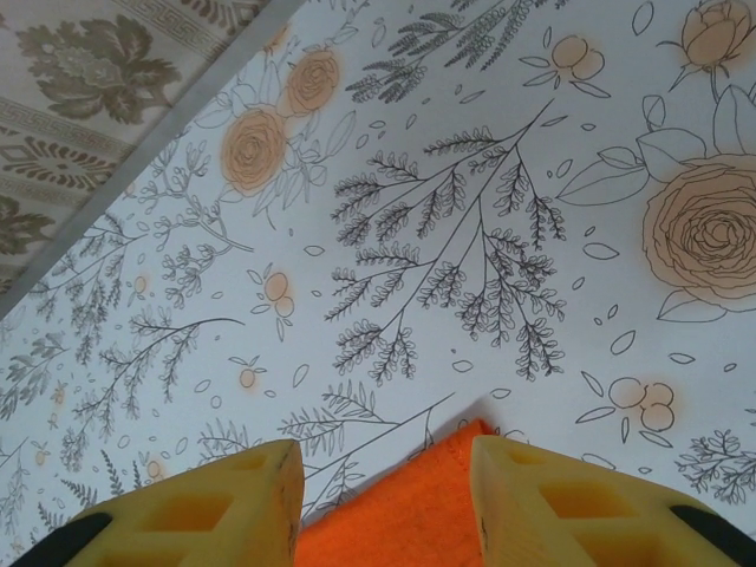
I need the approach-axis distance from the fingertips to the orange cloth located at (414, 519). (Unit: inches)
About 1.5 in, forward only.

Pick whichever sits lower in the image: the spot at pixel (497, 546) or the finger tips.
In the image, the spot at pixel (497, 546) appears lower than the finger tips.

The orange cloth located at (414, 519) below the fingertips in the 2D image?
Yes.

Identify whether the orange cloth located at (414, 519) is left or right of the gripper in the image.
It's right for the orange cloth located at (414, 519).

